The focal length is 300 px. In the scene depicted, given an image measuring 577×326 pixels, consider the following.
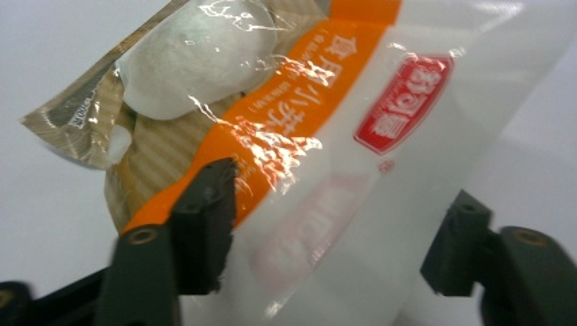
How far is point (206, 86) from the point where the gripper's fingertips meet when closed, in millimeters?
74

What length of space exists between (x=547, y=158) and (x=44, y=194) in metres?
0.263

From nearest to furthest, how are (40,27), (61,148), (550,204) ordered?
(550,204) → (61,148) → (40,27)

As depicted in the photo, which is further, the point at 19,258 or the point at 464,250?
the point at 19,258

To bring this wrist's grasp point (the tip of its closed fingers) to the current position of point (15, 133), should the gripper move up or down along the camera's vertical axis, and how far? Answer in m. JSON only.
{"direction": "up", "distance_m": 0.025}

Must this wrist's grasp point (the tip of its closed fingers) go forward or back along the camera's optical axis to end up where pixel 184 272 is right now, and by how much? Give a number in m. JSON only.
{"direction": "back", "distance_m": 0.040}

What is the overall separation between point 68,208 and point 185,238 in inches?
5.19

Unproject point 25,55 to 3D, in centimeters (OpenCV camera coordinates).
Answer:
(-19.0, -7.8, 21.3)

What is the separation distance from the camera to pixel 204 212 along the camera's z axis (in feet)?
0.227

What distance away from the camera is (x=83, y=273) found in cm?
14.5

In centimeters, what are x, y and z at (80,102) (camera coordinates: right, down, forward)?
(-12.6, -3.7, 17.9)

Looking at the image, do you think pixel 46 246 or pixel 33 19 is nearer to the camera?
pixel 46 246

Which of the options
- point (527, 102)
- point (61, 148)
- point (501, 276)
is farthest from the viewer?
point (61, 148)

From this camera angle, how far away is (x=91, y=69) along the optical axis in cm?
19.6

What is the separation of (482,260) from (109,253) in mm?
158

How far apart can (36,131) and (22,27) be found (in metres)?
0.107

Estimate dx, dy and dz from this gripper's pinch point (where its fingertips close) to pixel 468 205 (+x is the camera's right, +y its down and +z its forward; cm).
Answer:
(3.5, 0.4, -4.1)

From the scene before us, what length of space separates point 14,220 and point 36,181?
0.076 feet

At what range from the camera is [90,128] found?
0.561ft

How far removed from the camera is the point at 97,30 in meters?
0.214

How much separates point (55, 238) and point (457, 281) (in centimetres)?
18.4

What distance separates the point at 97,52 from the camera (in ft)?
0.673

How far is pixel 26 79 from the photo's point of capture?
20.3 centimetres

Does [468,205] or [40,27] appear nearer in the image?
[468,205]

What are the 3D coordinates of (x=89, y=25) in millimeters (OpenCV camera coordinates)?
(-148, -102, 218)

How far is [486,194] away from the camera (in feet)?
0.446

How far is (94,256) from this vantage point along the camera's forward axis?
0.148 meters
